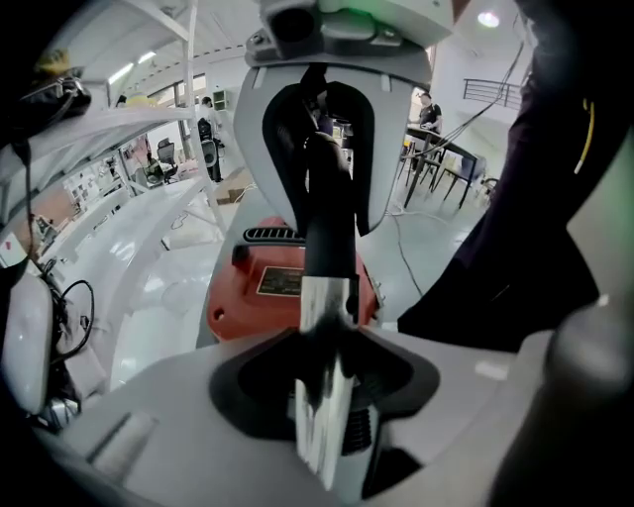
(1) Is the chrome tube seen at (324, 326) more distant from the camera than 40 millimetres? Write 1 for yes and 0 for no.
Solution: 1
(2) Tell me which of point (182, 260) and point (402, 129) sits nearer to the lens. Reply in plain English.
Solution: Point (402, 129).
(3) how far the chrome tube seen at (324, 326) from point (253, 199)
Reply in plain English.
Solution: That's roughly 1373 millimetres.
(4) depth of point (428, 270)
Reply in plain English.
Solution: Point (428, 270) sits about 722 millimetres away.
(5) How far is point (226, 179) from me, looking through this camera? Reply in plain English.
Solution: 2047 millimetres, roughly.
(6) Between point (286, 283) and point (253, 199), which is nearer the lens? Reply in plain English.
Solution: Point (286, 283) is in front.
(7) Does point (327, 281) sit beyond the 60 millimetres mark from the camera? Write 1 for yes and 0 for no.
Solution: 1
